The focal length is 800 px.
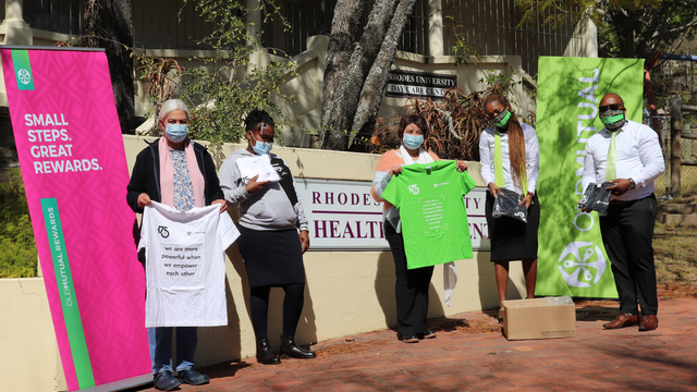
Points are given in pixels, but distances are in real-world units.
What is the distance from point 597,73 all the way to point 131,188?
4.79 m

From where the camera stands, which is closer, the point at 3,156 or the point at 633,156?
the point at 633,156

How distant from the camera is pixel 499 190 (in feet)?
22.7

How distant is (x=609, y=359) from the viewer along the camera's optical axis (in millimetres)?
5516

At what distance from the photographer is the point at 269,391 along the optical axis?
5.20m

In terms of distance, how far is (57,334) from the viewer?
5.14m

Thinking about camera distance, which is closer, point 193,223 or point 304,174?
point 193,223

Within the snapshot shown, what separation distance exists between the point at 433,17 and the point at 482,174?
7.79m

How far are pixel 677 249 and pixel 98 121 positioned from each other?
27.7 feet

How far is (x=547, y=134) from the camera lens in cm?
802

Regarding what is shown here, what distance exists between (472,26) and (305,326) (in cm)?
1016

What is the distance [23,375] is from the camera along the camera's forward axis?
5328 millimetres

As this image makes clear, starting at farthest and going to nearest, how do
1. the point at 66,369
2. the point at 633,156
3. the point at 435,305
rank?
the point at 435,305 → the point at 633,156 → the point at 66,369

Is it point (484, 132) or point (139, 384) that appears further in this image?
point (484, 132)

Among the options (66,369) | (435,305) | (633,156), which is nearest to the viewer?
(66,369)

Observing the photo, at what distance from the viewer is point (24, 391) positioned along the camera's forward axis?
210 inches

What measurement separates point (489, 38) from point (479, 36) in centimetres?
32

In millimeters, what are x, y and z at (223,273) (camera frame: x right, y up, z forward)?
(-886, -553, 5672)

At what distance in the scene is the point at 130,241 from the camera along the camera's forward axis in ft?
18.7

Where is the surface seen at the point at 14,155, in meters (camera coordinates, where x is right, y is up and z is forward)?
(-3.36, 0.41, 8.03)

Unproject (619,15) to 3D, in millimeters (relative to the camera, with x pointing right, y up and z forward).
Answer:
(5570, 3709, 16438)

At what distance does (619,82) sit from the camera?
25.7 ft

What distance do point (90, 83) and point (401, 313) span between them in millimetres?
3082
